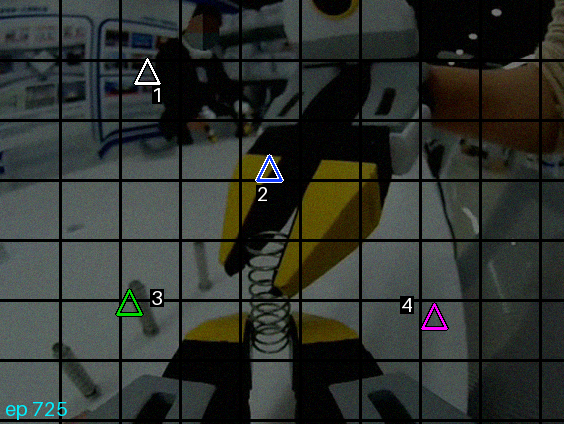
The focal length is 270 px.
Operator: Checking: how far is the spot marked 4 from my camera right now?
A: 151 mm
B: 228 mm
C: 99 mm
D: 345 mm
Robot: B
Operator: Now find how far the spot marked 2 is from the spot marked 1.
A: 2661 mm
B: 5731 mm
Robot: A
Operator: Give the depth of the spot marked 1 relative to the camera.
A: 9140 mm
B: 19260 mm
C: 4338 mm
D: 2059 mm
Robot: D
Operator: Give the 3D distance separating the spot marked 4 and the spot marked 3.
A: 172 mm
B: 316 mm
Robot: B
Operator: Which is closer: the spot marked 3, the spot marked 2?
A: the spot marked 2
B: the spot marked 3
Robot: A
